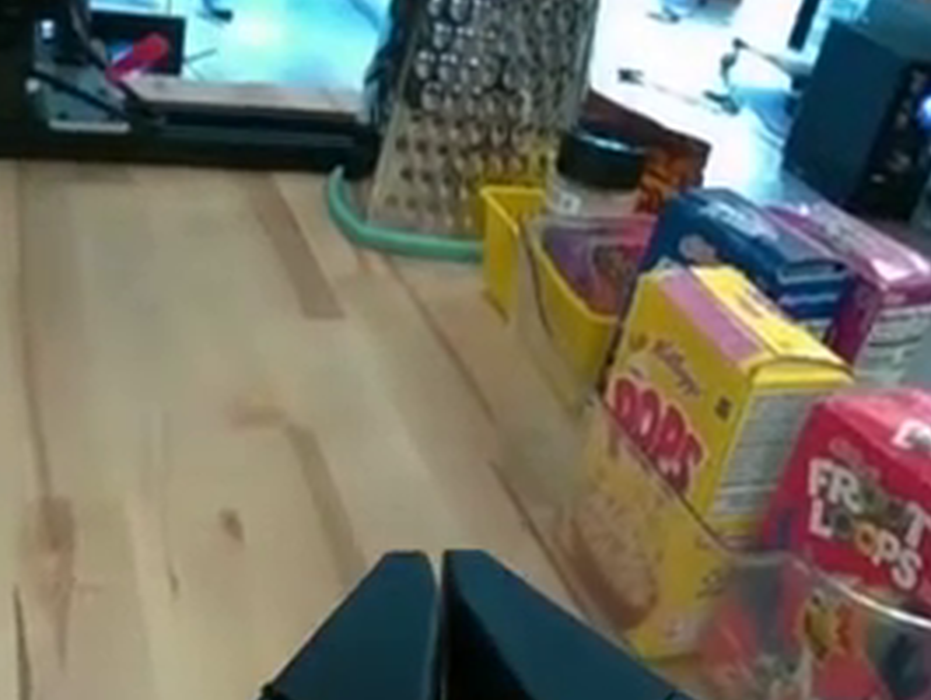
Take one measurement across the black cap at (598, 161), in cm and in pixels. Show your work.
Real span ≈ 4.4 cm
Edges: (558, 147), (640, 177)
Span in pixels = sqrt((640 - 558)^2 + (177 - 147)^2) = 87 px
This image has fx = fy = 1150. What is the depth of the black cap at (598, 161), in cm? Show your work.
Distance = focal length * real span / span in pixels = 1150 * 4.4 / 87 = 58.2 cm
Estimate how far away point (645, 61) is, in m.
4.475
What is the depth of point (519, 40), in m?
0.645
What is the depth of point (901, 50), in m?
3.216
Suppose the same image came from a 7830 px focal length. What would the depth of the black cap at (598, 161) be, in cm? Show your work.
Distance = focal length * real span / span in pixels = 7830 * 4.4 / 87 = 396.0 cm
